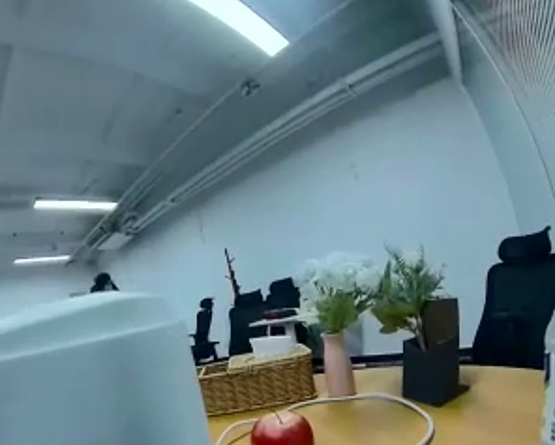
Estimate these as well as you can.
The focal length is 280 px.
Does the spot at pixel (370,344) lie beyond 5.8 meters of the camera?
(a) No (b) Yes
(a) No
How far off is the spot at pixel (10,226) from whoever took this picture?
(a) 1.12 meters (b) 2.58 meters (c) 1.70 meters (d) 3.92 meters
(d) 3.92 meters
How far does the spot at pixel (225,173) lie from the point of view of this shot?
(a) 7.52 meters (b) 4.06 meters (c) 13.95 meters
(b) 4.06 meters
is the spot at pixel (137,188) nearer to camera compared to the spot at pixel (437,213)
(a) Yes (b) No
(b) No
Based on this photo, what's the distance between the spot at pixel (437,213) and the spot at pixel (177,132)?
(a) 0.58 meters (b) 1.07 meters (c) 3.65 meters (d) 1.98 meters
(c) 3.65 meters
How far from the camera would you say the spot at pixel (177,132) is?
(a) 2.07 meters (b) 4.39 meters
(b) 4.39 meters
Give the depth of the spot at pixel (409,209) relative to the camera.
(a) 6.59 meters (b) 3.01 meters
(b) 3.01 meters
